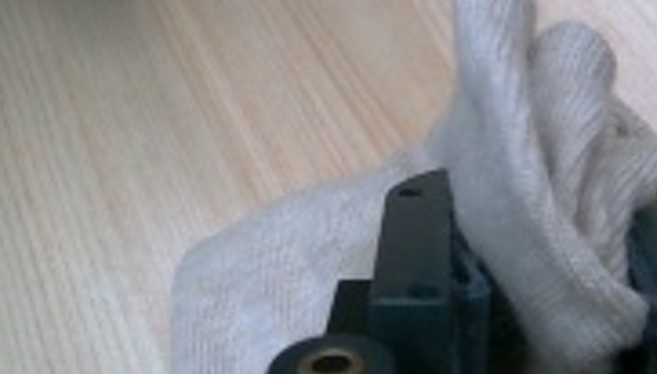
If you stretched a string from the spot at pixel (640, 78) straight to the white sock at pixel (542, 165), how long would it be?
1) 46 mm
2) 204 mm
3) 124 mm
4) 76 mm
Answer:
4) 76 mm
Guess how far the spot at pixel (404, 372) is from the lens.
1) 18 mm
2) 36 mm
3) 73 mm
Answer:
3) 73 mm
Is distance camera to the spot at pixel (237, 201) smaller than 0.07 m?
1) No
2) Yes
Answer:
1) No
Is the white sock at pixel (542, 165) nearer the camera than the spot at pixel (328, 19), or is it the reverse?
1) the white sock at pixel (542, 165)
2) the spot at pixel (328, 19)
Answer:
1) the white sock at pixel (542, 165)
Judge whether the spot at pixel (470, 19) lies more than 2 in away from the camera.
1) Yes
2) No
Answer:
1) Yes
